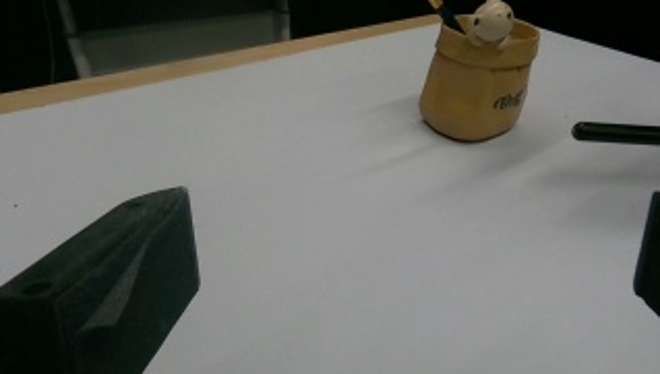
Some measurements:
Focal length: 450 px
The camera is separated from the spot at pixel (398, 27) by 64.2 centimetres.
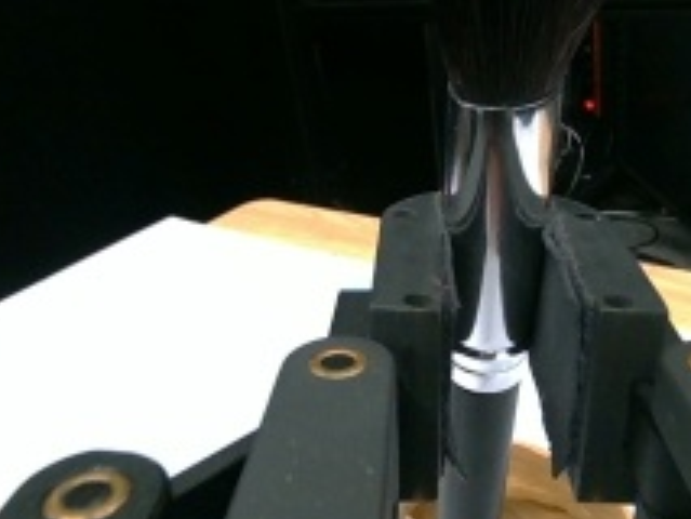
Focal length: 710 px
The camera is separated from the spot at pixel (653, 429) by 7.0 centimetres.
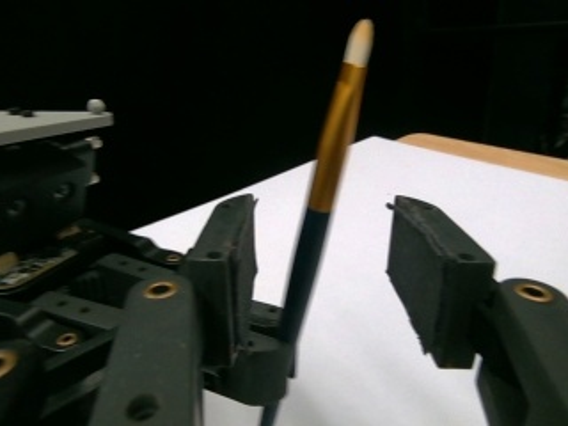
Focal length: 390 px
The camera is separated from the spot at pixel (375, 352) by 25.0 centimetres.
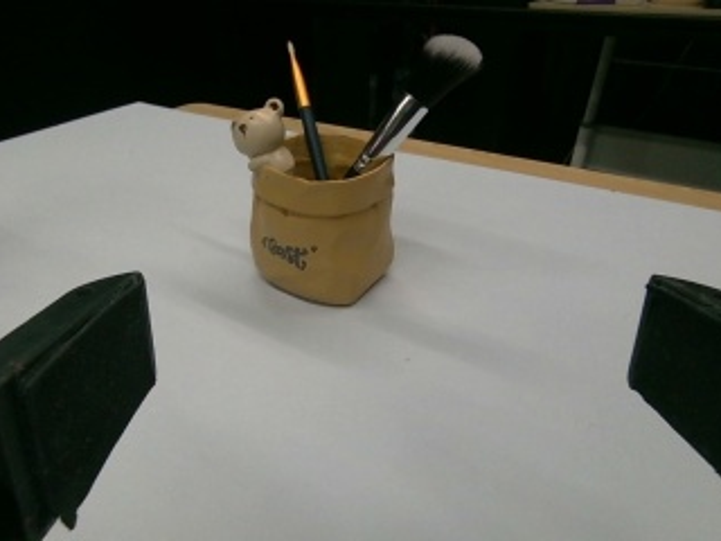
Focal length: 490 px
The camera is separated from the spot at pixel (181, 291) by 29.2 centimetres.
